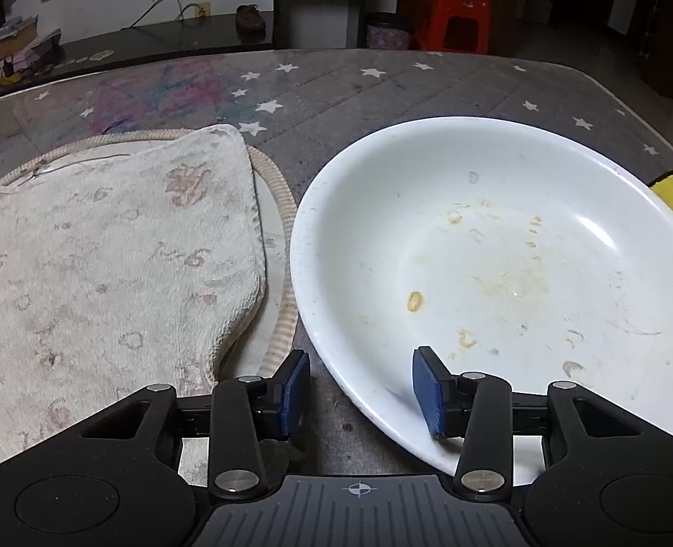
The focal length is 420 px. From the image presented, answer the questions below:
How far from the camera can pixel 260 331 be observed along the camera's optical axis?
19.1 centimetres

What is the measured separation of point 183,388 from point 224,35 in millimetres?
1789

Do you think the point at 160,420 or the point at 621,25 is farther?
the point at 621,25

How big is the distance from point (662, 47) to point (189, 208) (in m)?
3.934

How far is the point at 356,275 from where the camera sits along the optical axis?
0.631ft

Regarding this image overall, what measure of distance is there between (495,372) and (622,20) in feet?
16.671

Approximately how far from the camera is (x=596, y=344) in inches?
6.98

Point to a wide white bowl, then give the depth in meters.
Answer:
(508, 251), 0.219 meters

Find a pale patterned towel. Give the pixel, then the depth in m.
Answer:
(71, 284), 0.204 m

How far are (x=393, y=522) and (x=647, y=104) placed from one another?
3.312 m

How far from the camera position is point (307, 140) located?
29.9 centimetres

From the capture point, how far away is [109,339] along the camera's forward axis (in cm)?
18.4

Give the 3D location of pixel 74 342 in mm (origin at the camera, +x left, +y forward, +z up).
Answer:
(134, 181, -36)

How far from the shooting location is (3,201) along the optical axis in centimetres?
25.2

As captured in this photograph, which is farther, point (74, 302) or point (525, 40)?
point (525, 40)

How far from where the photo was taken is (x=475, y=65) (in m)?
0.432

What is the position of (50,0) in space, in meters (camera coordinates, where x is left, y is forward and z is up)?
(1.569, 1.476, 1.427)

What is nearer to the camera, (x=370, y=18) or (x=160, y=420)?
(x=160, y=420)

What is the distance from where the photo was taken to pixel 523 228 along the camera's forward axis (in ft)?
0.752
